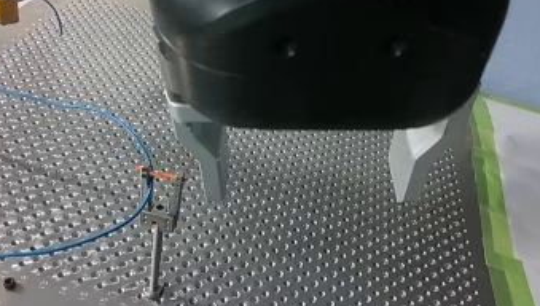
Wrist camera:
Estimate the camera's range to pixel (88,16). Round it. about 88 cm
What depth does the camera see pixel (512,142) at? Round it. about 85 cm
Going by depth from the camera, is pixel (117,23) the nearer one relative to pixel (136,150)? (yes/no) no
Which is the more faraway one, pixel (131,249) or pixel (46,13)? pixel (46,13)
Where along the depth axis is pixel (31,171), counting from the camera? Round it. about 57 cm
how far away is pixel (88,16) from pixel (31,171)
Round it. about 41 cm
